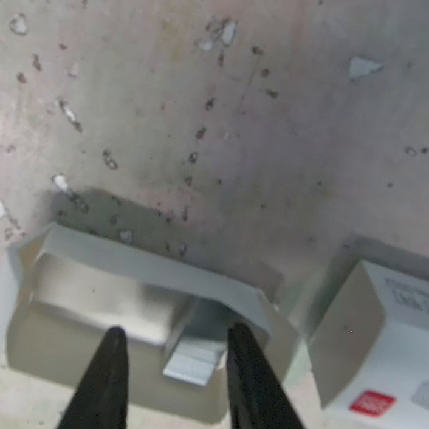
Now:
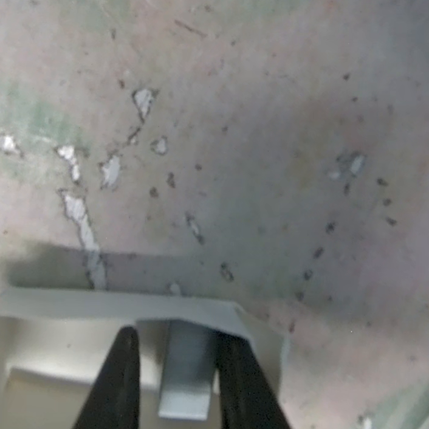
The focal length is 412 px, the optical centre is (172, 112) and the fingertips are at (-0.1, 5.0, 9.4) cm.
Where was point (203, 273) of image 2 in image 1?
[86, 162]
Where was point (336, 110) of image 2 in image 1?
out of view
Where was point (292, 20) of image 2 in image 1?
out of view
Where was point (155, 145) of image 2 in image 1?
[14, 24]
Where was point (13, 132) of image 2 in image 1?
out of view
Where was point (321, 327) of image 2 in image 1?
[215, 213]
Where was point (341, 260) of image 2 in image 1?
[226, 139]
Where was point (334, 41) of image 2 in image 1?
out of view
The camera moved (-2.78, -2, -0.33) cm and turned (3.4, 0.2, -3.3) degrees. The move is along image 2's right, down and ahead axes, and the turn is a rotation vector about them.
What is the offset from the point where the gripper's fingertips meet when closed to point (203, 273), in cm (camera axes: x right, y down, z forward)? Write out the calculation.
In image 1: (86, 162)
Lens distortion: small
With the camera's turn undone = (86, 162) rotated by (-3.4, -0.2, 3.3) degrees = (80, 182)
Shift in x = 80 − 203 = -123 px
Pixels from centre = 80 − 172 = -92 px
Depth = (focal length × move right − pixels from centre × move ahead) ÷ shift = (412 × (-2.78) − (-92) × (-0.33)) ÷ (-123) = (-1145.36 − 30.36) ÷ (-123) = -1175.72 ÷ (-123) = 9.6 cm
Right of the camera ≈ 0.7 cm
Down from the camera ≈ 3.5 cm
From the fingertips = (right, down, depth) − fingertips = (0.7, 3.5, 9.6) − (-0.1, 5.0, 9.4) = (0.8, -1.5, 0.2) cm
Between the fingers? maybe
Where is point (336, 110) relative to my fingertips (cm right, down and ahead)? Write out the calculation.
In image 1: out of view, so can't triangulate
Depth by eye ≈ 8.5 cm
Right of the camera = (x − centre x) × depth ÷ focal length = (336 − 172) × 8.5 ÷ 412 = 3.4 cm
Down from the camera = (y − centre y) × depth ÷ focal length = (110 − 112) × 8.5 ÷ 412 = 0.0 cm
From the fingertips = (right, down, depth) − fingertips = (3.4, 0.0, 8.5) − (-0.1, 5.0, 9.4) = (3.5, -5.0, -0.9) cm
Between the fingers? no
